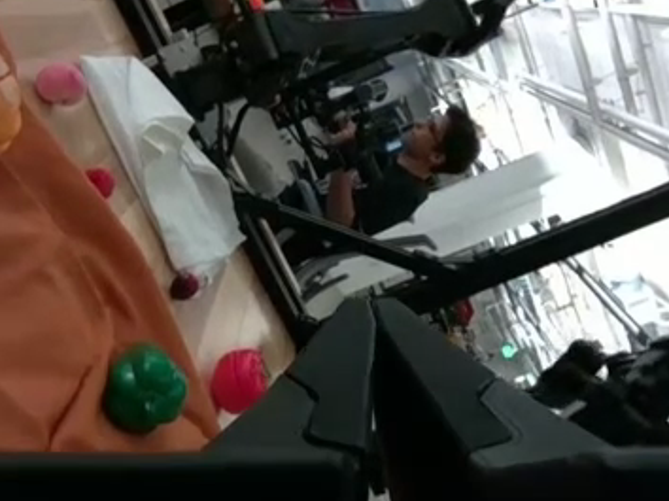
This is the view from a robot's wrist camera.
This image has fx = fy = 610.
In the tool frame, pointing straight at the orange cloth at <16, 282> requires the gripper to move down.
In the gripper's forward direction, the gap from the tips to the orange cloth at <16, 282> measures 0.190 metres.
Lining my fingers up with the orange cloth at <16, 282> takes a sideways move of 0.172 metres to the left.
